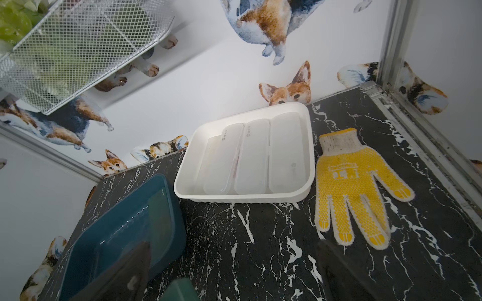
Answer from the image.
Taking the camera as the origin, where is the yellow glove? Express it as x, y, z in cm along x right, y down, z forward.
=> [23.5, 5.6, 33.3]
